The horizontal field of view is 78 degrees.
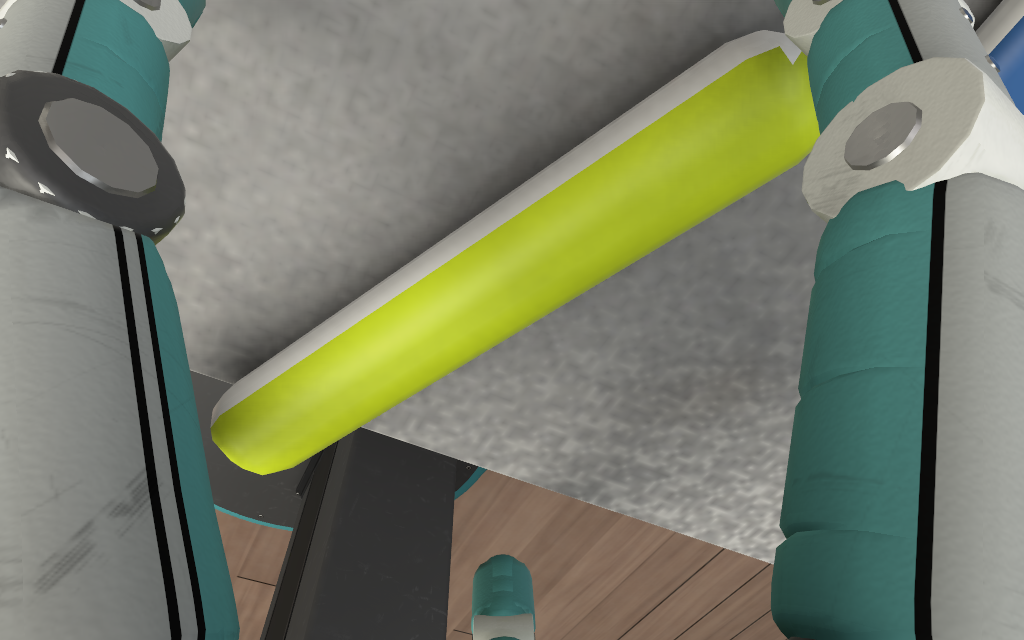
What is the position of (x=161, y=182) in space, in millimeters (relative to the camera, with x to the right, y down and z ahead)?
(-35, -14, 63)

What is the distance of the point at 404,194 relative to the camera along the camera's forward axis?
0.487 ft

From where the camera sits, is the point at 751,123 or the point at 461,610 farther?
the point at 461,610

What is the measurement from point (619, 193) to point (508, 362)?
7.0 cm

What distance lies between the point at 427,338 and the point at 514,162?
0.045 meters

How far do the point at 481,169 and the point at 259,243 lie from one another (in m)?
0.058

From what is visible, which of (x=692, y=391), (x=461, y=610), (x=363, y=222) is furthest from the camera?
(x=461, y=610)

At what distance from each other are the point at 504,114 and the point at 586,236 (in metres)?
0.034

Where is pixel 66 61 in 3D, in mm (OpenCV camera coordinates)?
(-44, -26, 63)

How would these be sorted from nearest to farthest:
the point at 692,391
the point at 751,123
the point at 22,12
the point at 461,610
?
1. the point at 22,12
2. the point at 751,123
3. the point at 692,391
4. the point at 461,610

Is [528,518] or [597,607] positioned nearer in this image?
[528,518]

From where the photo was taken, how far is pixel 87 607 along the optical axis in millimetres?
38

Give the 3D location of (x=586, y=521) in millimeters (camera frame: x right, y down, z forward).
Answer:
(166, 448, 1403)

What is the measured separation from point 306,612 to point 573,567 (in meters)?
1.088

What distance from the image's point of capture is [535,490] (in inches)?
52.66

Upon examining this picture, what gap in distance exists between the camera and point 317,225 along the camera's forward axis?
15.3cm

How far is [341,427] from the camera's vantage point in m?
0.159

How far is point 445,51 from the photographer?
0.130m

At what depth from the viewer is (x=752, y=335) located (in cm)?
17.5

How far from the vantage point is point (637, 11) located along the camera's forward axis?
0.417 ft

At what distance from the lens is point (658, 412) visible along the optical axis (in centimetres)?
19.2

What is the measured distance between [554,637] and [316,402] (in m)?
1.750

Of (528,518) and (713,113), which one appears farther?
(528,518)
